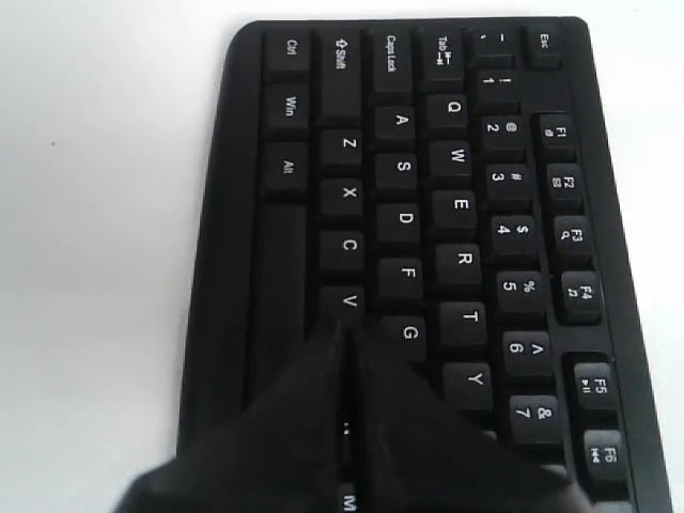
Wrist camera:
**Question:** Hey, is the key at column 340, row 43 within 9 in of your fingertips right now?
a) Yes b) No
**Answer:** a

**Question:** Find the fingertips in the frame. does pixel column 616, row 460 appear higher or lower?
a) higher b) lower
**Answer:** b

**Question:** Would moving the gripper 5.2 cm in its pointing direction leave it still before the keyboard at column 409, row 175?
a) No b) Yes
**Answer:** b

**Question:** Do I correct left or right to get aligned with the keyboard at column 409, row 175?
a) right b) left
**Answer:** a

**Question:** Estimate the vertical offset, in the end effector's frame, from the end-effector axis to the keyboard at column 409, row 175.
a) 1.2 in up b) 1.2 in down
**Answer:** a

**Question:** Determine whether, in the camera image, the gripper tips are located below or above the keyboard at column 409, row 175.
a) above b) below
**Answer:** b

